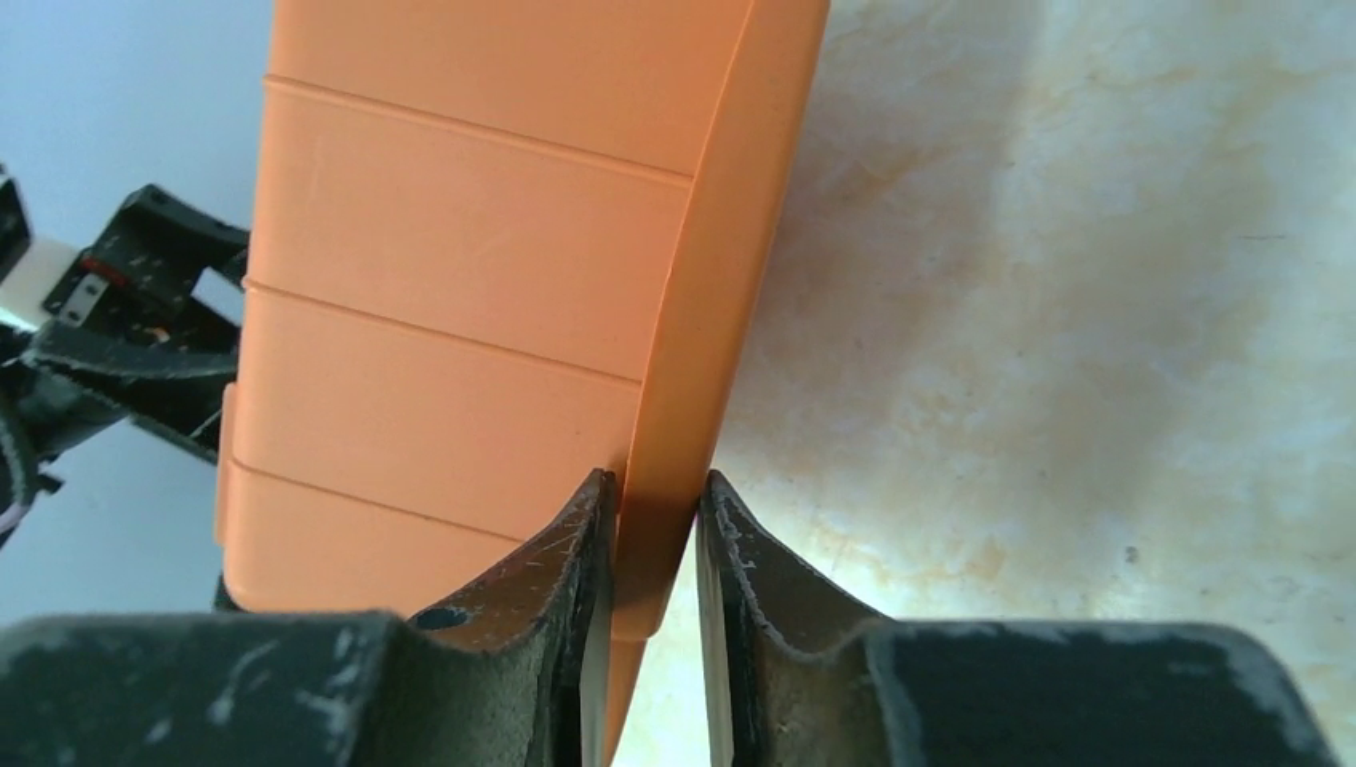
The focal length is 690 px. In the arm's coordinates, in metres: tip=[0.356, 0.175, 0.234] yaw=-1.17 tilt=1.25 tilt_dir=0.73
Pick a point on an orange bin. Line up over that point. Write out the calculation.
Orange bin: pixel (525, 158)
Where the gripper would land: (1009, 523)
Error right in the image ≈ -0.007 m
Error up in the image ≈ 0.066 m
Image right, in the arm's axes = (cos(yaw), sin(yaw)) = (cos(-1.17), sin(-1.17)) = (0.390, -0.921)
Image up, in the arm's axes = (-sin(yaw), cos(yaw)) = (0.921, 0.390)
Move = error right × image right + error up × image up = -0.007 × (0.390, -0.921) + 0.066 × (0.921, 0.390) = (0.058, 0.032) m
Target = tip + move = (0.356, 0.175) + (0.058, 0.032) = (0.414, 0.207) m
Distance to move = √(0.058² + 0.032²) = 0.066 m
Lined up to begin with (within 0.02 m)? 0.066 ≥ 0.02, so no
